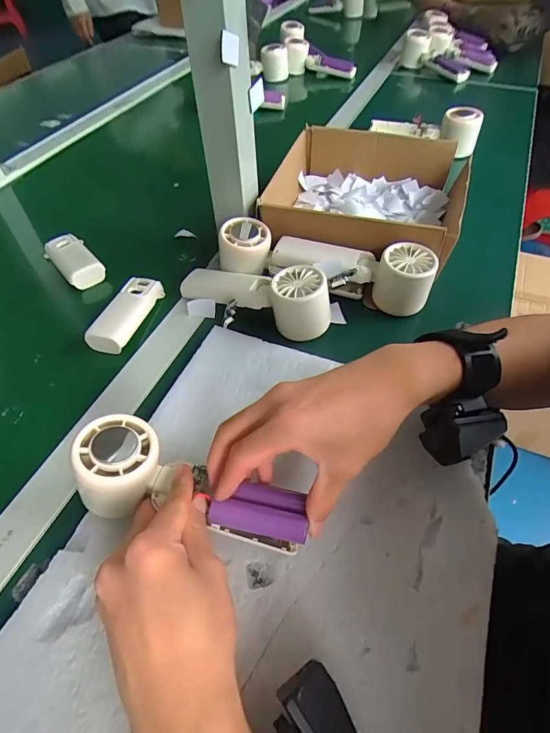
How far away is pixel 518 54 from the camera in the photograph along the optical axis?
0.96 metres

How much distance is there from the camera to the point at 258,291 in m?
0.42

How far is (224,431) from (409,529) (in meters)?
0.15

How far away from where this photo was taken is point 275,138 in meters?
0.89

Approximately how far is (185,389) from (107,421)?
0.09m

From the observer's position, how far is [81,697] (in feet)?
0.79

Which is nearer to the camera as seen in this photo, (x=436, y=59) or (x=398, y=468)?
(x=398, y=468)

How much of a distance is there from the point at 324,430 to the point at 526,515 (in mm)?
1076

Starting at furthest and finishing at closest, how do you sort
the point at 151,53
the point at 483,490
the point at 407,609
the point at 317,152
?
the point at 151,53 > the point at 317,152 > the point at 483,490 > the point at 407,609

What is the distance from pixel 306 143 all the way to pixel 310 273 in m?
0.29

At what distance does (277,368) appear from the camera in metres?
0.39

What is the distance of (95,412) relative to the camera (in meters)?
0.36

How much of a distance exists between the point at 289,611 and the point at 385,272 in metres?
0.31

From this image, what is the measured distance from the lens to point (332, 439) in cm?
24.5

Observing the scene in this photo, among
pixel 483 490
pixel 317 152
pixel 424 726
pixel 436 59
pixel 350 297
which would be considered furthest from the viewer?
pixel 436 59

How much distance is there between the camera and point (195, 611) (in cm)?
20.6

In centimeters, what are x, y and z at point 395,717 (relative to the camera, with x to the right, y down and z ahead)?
(6.8, 19.8, 23.1)

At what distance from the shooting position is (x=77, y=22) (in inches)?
55.74

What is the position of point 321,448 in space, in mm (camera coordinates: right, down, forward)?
(28, 49, 245)

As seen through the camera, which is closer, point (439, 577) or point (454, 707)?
point (454, 707)

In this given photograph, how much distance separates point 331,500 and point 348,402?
6.7cm

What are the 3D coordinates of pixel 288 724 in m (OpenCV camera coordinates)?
(0.007, 0.178, 0.204)
